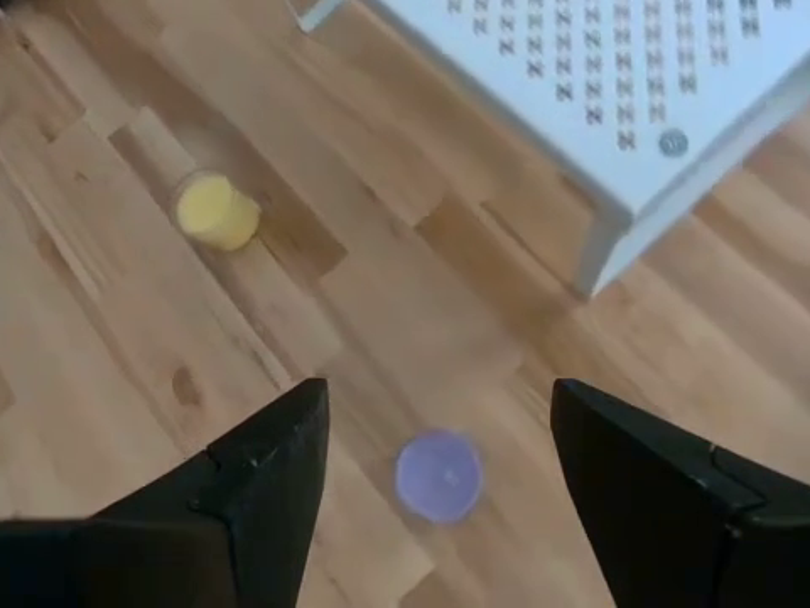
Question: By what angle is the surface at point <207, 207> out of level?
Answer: 5°

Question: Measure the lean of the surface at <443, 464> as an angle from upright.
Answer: 87°

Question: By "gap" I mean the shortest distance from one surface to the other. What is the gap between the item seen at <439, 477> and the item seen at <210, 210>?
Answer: 18.7 cm

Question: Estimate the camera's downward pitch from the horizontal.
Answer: 73°

